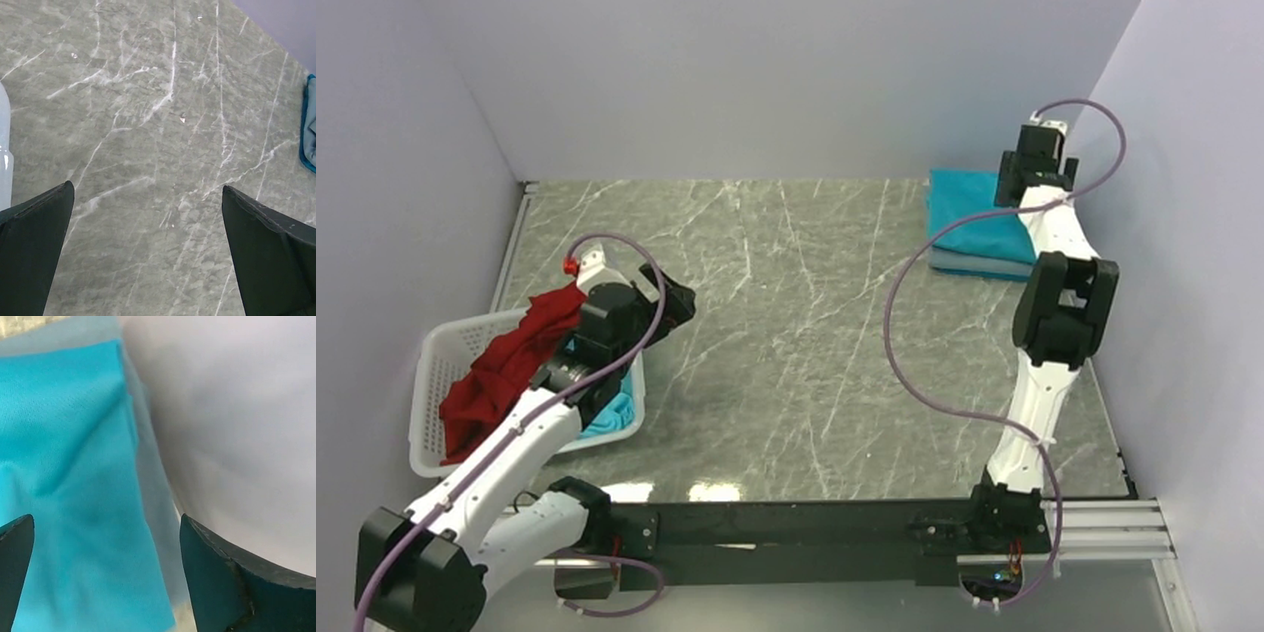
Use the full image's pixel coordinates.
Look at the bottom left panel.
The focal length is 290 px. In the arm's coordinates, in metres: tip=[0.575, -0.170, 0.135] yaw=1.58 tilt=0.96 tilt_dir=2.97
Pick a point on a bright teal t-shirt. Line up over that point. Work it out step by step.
Bright teal t-shirt: at (22, 459)
Going straight down, the gripper lands at: (94, 520)
Error right in the image: about -0.044 m
Error up in the image: about 0.036 m
Image right, in the arm's axes = (cos(yaw), sin(yaw)) = (cos(1.58), sin(1.58)) = (-0.009, 1.000)
Image up, in the arm's axes = (-sin(yaw), cos(yaw)) = (-1.000, -0.009)
Move = error right * image right + error up * image up = -0.044 * (-0.009, 1.000) + 0.036 * (-1.000, -0.009) = (-0.036, -0.044) m
Target = tip + move = (0.575, -0.170) + (-0.036, -0.044) = (0.539, -0.214) m
Length of the move = sqrt((-0.036)^2 + (-0.044)^2) = 0.057 m
Lined up already (within 0.02 m)? 0.057 >= 0.02, so no
